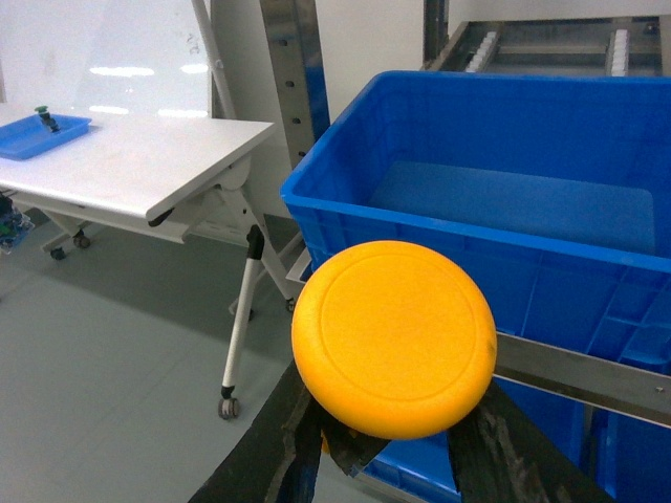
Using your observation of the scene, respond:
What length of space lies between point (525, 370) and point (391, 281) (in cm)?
46.8

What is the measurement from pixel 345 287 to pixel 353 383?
0.060 ft

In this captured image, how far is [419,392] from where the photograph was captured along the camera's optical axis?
67mm

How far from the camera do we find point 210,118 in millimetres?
1227

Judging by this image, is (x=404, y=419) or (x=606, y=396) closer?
(x=404, y=419)

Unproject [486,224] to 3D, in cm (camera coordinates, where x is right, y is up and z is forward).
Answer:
(21.2, 5.1, 61.3)

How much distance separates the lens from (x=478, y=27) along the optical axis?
1.105 m

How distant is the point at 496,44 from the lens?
42.87 inches

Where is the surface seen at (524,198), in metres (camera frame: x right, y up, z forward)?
(0.276, 0.092, 0.631)

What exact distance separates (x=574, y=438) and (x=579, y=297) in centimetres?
45.6

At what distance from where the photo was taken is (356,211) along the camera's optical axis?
43.8 centimetres

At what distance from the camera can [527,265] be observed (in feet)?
1.290

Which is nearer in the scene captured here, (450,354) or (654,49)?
(450,354)

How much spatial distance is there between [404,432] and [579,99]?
62.5 centimetres

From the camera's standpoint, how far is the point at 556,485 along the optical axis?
6.0 centimetres

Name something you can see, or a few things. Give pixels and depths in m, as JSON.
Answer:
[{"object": "yellow button", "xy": [392, 337], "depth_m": 0.071}]

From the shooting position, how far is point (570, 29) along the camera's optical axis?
1033mm

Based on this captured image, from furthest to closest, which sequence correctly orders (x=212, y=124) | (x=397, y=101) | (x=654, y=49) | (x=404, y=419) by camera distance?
1. (x=212, y=124)
2. (x=654, y=49)
3. (x=397, y=101)
4. (x=404, y=419)
